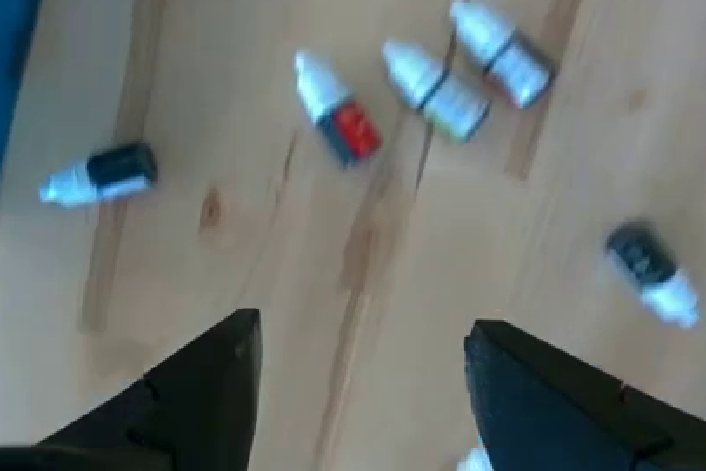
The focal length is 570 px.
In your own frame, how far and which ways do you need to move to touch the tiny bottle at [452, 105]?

right: 4.2 cm / up: 3.0 cm / forward: 12.4 cm

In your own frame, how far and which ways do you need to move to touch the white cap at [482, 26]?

right: 5.3 cm / up: 5.8 cm / forward: 13.2 cm

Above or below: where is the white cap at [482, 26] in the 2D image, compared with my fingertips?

above

